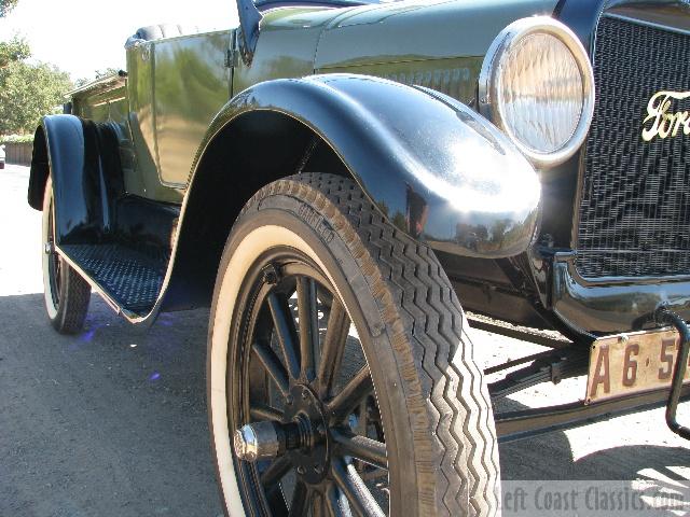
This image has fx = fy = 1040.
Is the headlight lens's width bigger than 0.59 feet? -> yes
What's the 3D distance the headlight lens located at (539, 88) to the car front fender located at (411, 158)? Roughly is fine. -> 1 foot
